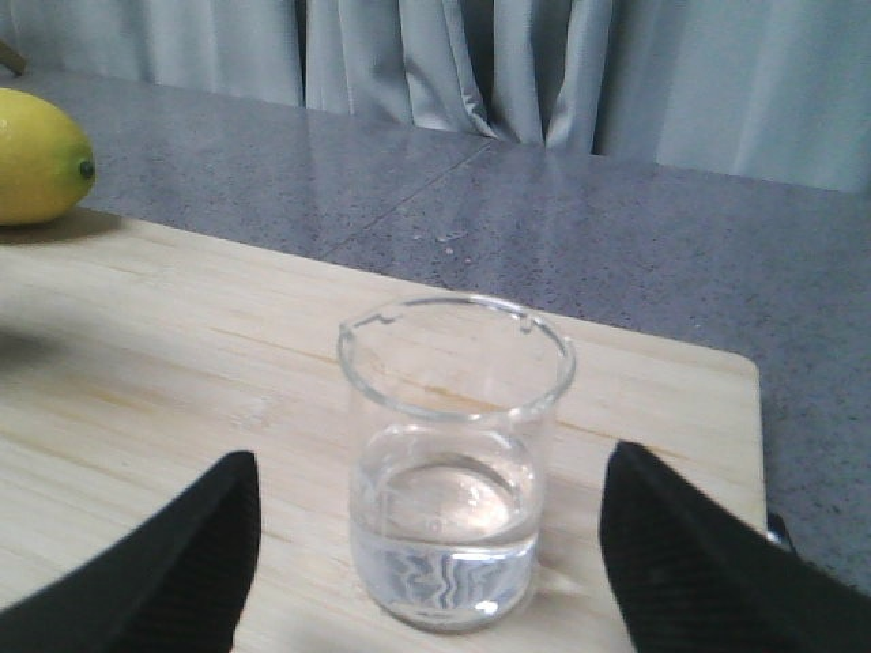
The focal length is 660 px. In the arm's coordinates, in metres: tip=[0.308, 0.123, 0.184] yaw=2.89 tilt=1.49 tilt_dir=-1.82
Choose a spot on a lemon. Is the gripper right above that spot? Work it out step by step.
Lemon: pixel (46, 157)
Spot straight below the gripper: below the picture
Offset right in the picture: about -0.171 m
Offset up in the picture: about 0.208 m
Picture right, in the arm's axes = (cos(yaw), sin(yaw)) = (cos(2.89), sin(2.89)) = (-0.969, 0.249)
Picture up, in the arm's axes = (-sin(yaw), cos(yaw)) = (-0.249, -0.969)
Move = offset right * picture right + offset up * picture up = -0.171 * (-0.969, 0.249) + 0.208 * (-0.249, -0.969) = (0.114, -0.244) m
Target = tip + move = (0.308, 0.123) + (0.114, -0.244) = (0.422, -0.121) m
Distance to move = sqrt(0.114^2 + (-0.244)^2) = 0.269 m
Lined up (within 0.02 m)? 0.269 >= 0.02, so no
